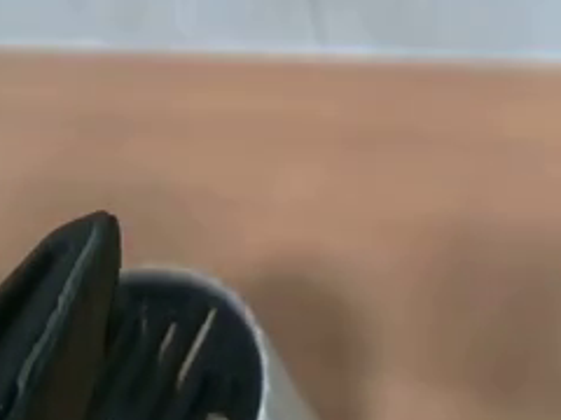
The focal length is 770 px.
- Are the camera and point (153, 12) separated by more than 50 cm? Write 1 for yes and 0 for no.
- 1
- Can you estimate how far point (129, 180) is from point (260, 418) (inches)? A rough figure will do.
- About 20 in.
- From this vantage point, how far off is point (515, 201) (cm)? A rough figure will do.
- About 60 cm.
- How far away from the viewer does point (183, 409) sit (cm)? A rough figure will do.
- About 31 cm.
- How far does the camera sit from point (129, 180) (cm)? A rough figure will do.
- About 77 cm.
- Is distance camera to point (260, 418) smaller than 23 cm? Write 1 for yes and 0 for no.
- 0
